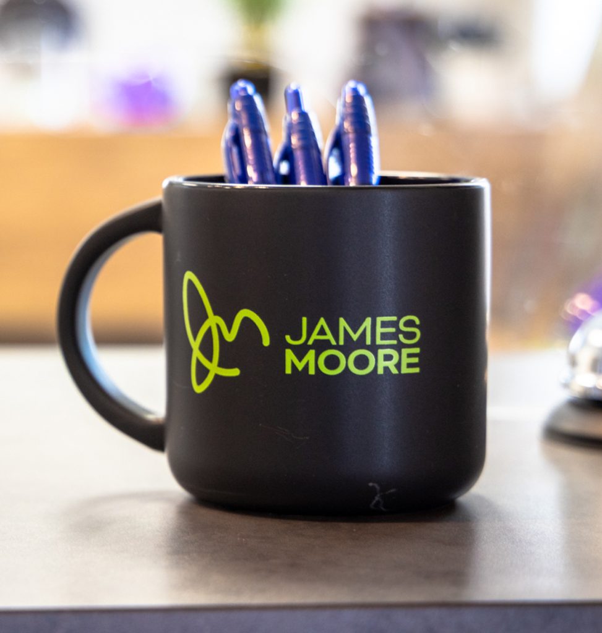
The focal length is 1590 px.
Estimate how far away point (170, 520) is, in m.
0.430
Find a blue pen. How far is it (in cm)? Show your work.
Pixel: (352, 139)
Edge pixels: (351, 185), (357, 81)
Size in pixels = √((357 - 351)² + (185 - 81)²) = 104 px
Actual size ≈ 2.9 cm
Distance = focal length · actual size / size in pixels = 1590 · 2.9 / 104 = 44.3 cm
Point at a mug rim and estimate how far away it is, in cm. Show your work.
Pixel: (386, 181)
Edge pixels: (163, 183), (487, 181)
Size in pixels = √((487 - 163)² + (183 - 181)²) = 324 px
Actual size ≈ 9.4 cm
Distance = focal length · actual size / size in pixels = 1590 · 9.4 / 324 = 46.1 cm
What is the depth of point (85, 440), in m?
0.523
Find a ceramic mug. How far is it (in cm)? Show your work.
Pixel: (309, 340)
Edge pixels: (58, 318), (486, 356)
Size in pixels = √((486 - 58)² + (356 - 318)²) = 430 px
Actual size ≈ 11.5 cm
Distance = focal length · actual size / size in pixels = 1590 · 11.5 / 430 = 42.5 cm
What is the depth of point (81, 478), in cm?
47.5
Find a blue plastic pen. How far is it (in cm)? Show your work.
Pixel: (247, 138)
Edge pixels: (240, 79), (252, 184)
Size in pixels = √((252 - 240)² + (184 - 79)²) = 106 px
Actual size ≈ 3.0 cm
Distance = focal length · actual size / size in pixels = 1590 · 3.0 / 106 = 45.0 cm
